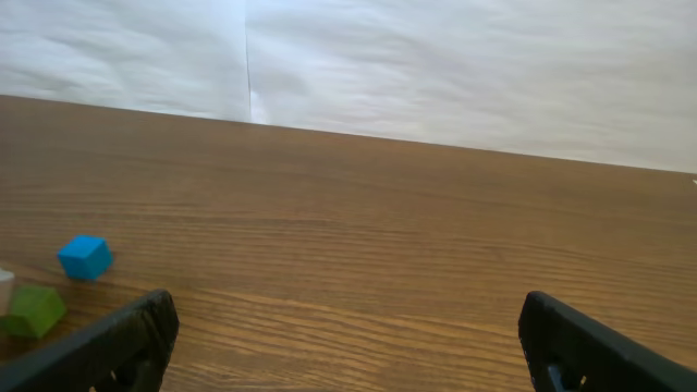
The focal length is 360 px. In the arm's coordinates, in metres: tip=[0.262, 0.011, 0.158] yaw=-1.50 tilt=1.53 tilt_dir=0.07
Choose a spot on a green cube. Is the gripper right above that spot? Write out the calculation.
Green cube: at (32, 310)
Going straight down, the gripper lands: below the image
Gap right in the image ≈ -0.218 m
Gap up in the image ≈ 0.105 m
Image right, in the arm's axes = (cos(yaw), sin(yaw)) = (cos(-1.50), sin(-1.50)) = (0.071, -0.997)
Image up, in the arm's axes = (-sin(yaw), cos(yaw)) = (0.997, 0.071)
Move = gap right · image right + gap up · image up = -0.218 · (0.071, -0.997) + 0.105 · (0.997, 0.071) = (0.089, 0.225) m
Goal = tip + move = (0.262, 0.011) + (0.089, 0.225) = (0.351, 0.236) m
Length of the move = √(0.089² + 0.225²) = 0.242 m
Lined up (within 0.02 m)? 0.242 ≥ 0.02, so no
